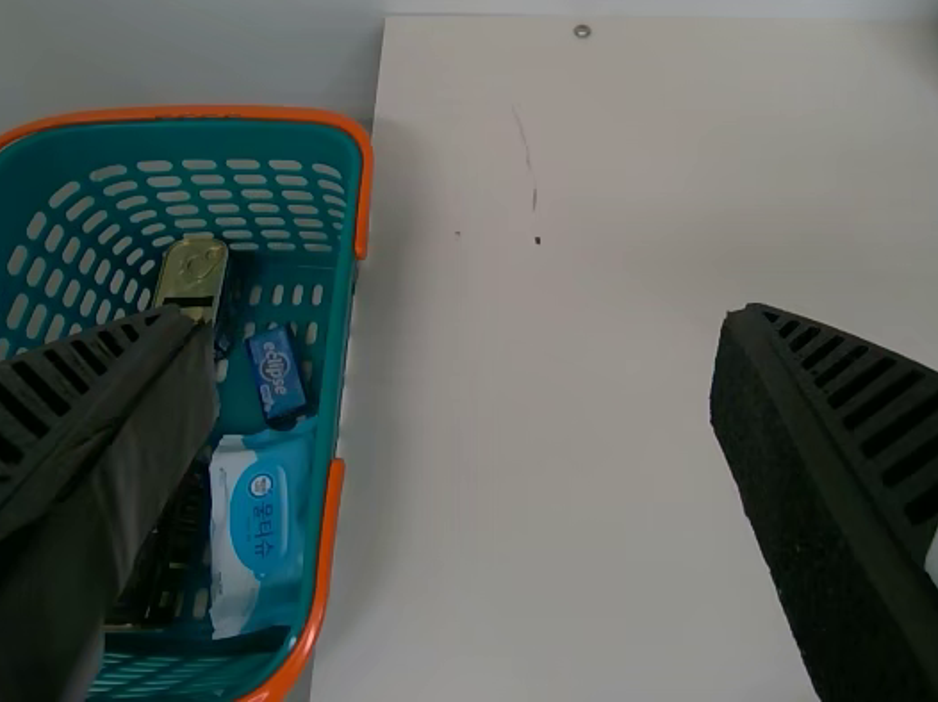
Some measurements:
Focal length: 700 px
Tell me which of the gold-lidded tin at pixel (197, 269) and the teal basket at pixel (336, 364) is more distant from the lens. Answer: gold-lidded tin
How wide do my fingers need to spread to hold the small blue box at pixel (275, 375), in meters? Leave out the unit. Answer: 0.038
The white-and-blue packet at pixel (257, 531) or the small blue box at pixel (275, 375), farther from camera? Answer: small blue box
